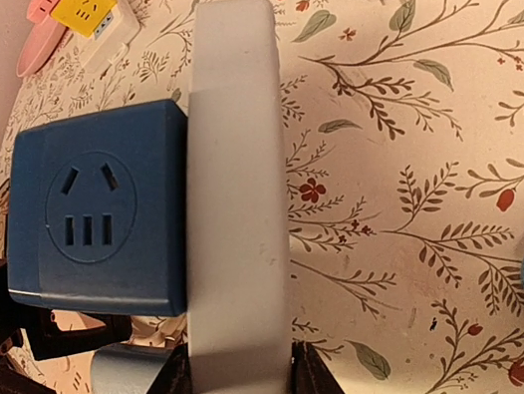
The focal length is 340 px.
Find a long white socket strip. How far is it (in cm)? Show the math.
Pixel: (236, 194)
Endpoints: (187, 213), (286, 211)
Apparent size = sqrt((286 - 187)**2 + (213 - 211)**2) = 99 px
True size ~ 2.5 cm
Depth = focal length * true size / apparent size = 340 * 2.5 / 99 = 8.6 cm
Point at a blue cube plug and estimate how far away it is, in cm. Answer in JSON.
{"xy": [97, 215], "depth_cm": 8.5}
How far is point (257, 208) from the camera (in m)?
0.085
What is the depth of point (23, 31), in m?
0.648
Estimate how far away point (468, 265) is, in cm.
12.7
